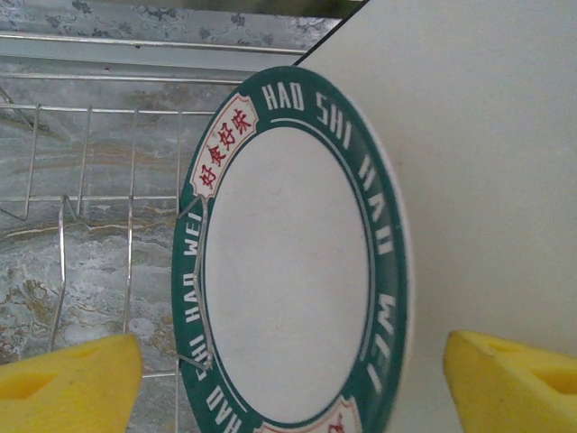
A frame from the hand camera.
Was the camera aimed too far right to have the dish rack @ (52,194) centred?

yes

Scanning the photo from its right edge to its left, does the centre come before or after the dish rack @ (52,194)?

before

